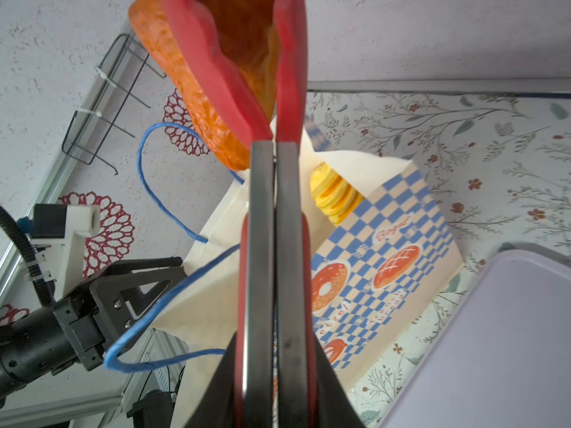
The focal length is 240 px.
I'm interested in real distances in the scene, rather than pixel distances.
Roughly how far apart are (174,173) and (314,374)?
0.65 metres

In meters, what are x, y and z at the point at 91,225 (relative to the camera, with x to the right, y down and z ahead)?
(-0.199, 0.011, 0.235)

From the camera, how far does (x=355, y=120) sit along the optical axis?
52.3 cm

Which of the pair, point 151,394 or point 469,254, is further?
point 151,394

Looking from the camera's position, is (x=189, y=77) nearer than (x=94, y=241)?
Yes

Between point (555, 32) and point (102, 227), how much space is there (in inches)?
33.53

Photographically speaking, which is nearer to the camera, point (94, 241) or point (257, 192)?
point (257, 192)

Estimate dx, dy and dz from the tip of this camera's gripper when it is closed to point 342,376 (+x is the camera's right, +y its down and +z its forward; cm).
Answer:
(7.5, 14.2, 21.2)

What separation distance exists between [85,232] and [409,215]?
0.30m

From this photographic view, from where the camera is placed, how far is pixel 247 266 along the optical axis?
0.07 m

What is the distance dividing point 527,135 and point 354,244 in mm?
357

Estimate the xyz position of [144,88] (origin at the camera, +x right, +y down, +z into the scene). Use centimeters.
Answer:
(-31.4, -26.3, 51.2)

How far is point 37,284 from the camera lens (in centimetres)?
21.6

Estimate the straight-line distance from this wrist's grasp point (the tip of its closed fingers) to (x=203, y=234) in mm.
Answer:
190

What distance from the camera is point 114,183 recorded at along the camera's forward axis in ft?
1.75

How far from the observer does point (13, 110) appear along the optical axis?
39.2 centimetres

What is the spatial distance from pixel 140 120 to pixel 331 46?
45.6 centimetres

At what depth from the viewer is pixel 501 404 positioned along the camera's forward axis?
284mm

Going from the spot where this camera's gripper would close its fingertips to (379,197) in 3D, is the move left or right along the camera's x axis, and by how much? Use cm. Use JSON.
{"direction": "right", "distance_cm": 6.6}

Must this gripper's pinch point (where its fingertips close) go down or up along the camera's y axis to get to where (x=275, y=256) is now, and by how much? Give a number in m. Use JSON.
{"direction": "up", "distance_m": 0.037}

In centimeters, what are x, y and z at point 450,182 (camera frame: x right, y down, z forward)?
(25.6, -4.6, 38.3)

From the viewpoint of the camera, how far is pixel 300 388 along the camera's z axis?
6.1 centimetres

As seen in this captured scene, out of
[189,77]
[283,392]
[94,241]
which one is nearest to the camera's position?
[283,392]

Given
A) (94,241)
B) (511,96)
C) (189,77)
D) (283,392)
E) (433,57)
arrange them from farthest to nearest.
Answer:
(94,241), (433,57), (511,96), (189,77), (283,392)

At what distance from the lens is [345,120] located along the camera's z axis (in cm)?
53.8

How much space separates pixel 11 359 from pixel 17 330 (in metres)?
0.02

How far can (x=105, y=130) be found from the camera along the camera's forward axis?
468mm
